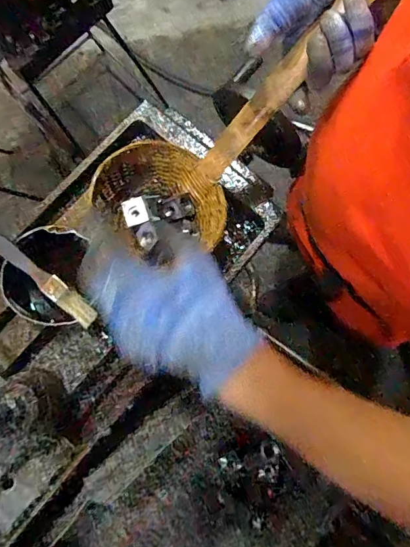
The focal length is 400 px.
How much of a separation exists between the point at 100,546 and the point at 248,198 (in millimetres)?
511

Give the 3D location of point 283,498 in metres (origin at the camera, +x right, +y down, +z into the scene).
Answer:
(0.104, 0.278, 0.556)

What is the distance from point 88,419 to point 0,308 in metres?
0.159

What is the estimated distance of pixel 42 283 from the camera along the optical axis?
423mm

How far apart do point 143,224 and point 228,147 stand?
11.9 centimetres

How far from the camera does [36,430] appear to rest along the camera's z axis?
0.451 meters

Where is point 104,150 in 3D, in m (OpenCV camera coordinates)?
(-0.123, -0.158, 0.489)

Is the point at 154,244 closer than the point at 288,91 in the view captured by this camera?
No

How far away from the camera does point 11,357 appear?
479 millimetres

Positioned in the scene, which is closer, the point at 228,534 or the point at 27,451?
the point at 27,451

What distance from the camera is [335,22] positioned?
0.885 feet

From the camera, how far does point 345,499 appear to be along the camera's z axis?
0.534 metres

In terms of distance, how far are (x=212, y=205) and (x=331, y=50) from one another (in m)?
0.200

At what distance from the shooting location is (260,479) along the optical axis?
0.579 m

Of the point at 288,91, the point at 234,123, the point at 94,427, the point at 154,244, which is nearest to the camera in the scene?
the point at 288,91

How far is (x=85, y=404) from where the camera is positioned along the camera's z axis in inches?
18.45

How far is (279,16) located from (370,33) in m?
0.072

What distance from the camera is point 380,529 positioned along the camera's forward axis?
511 mm

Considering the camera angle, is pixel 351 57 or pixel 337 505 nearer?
pixel 351 57

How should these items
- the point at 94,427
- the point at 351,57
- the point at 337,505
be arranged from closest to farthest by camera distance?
the point at 351,57 → the point at 94,427 → the point at 337,505

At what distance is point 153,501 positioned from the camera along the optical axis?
62.4cm

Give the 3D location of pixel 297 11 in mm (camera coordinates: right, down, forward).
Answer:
(72, -205, 275)

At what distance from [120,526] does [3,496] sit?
0.225 m
